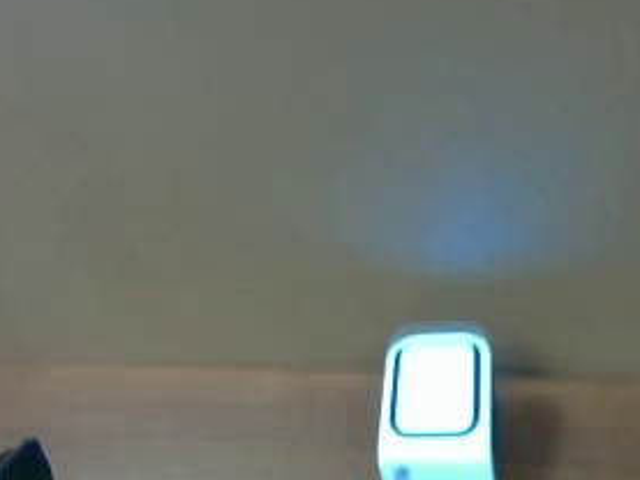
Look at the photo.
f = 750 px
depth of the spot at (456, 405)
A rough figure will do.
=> 59 centimeters
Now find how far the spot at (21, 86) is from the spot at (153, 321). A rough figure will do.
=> 27 centimeters
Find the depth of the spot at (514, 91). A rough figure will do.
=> 52 centimeters
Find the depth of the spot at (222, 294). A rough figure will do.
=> 75 centimeters
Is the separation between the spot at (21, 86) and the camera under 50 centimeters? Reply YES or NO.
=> NO
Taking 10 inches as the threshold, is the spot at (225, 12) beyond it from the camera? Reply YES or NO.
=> YES
